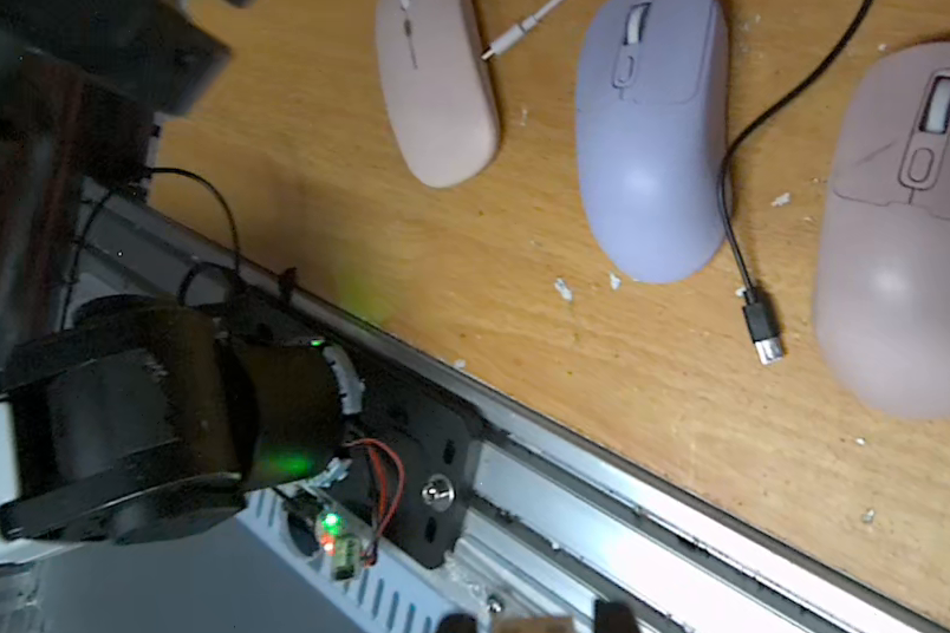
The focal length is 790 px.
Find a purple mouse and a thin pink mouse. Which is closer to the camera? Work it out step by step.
Purple mouse: at (651, 123), depth ≈ 28.7 cm
Thin pink mouse: at (435, 67), depth ≈ 36.7 cm
Depths: 28.7 < 36.7
Answer: purple mouse
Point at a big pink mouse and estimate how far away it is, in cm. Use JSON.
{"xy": [934, 234], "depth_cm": 22.8}
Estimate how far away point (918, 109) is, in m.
0.241
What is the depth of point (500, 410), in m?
0.356
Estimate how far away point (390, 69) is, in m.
0.385
